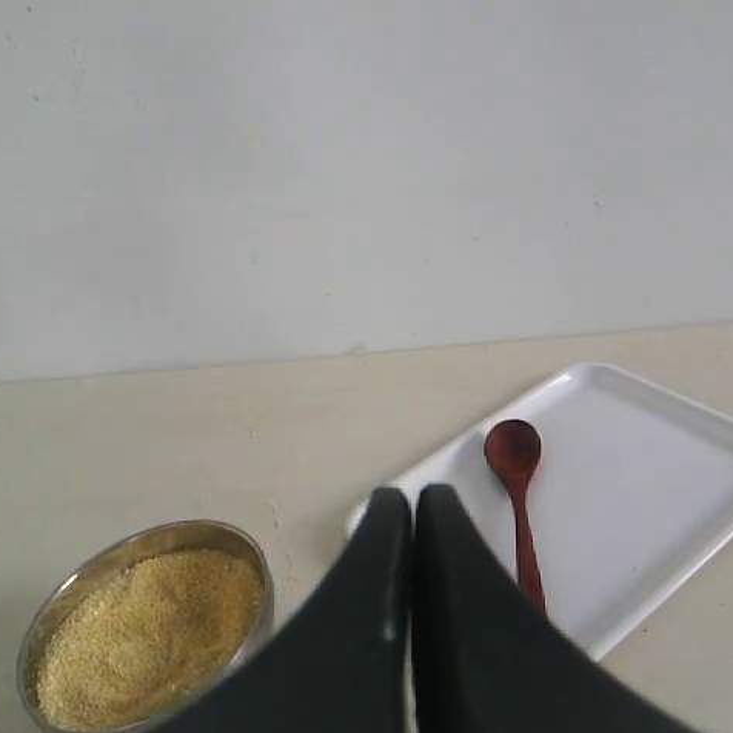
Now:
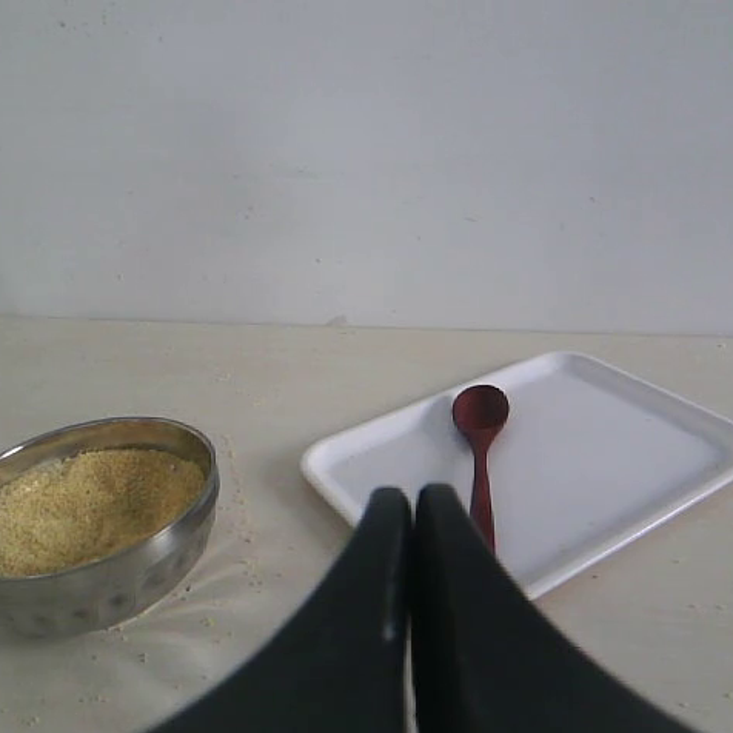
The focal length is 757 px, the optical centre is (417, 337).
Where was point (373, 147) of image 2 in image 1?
[368, 183]
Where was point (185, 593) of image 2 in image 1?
hidden
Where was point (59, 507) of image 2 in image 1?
[128, 625]
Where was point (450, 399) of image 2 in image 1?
[481, 437]
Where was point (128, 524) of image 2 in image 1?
[195, 634]
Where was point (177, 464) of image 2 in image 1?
[230, 563]
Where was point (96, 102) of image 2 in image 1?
[84, 172]
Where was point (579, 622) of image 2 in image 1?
[637, 686]
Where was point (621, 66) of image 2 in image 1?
[612, 76]
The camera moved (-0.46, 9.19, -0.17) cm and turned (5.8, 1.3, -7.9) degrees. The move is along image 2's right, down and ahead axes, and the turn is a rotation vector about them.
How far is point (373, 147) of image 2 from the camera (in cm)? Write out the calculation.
Match in image 1: (368, 183)
Lens distortion: small
Without the rotation = (368, 183) rotated by (-5.8, -1.3, 7.9) degrees = (368, 255)
Shift in y = 255 - 147 = 108 px
Pixels from centre = 255 - 337 = -82 px
Depth = (focal length * move down - pixels from centre * move ahead) / shift = (757 * 9.19 - (-82) * (-0.17)) / 108 = (6956.83 - 13.94) / 108 = 6942.89 / 108 = 64.3 cm
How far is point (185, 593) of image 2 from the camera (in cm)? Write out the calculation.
Match in image 1: hidden, so can't triangulate
Depth by eye ~ 41.7 cm
